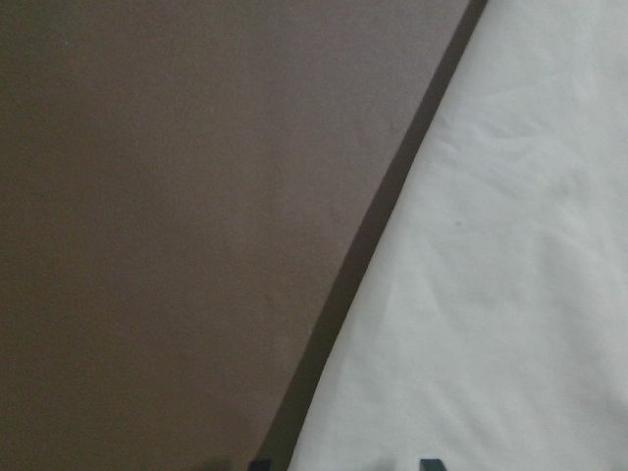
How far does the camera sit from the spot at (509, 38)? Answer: 184 mm
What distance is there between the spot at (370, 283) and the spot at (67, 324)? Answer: 103 mm
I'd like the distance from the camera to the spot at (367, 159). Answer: 169 mm
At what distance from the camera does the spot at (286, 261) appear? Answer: 161 mm
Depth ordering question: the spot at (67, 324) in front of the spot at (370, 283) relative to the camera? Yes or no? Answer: Yes
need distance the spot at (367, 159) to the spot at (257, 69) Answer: 50 mm
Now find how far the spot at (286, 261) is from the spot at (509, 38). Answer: 128 mm
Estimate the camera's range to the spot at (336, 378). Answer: 168 mm
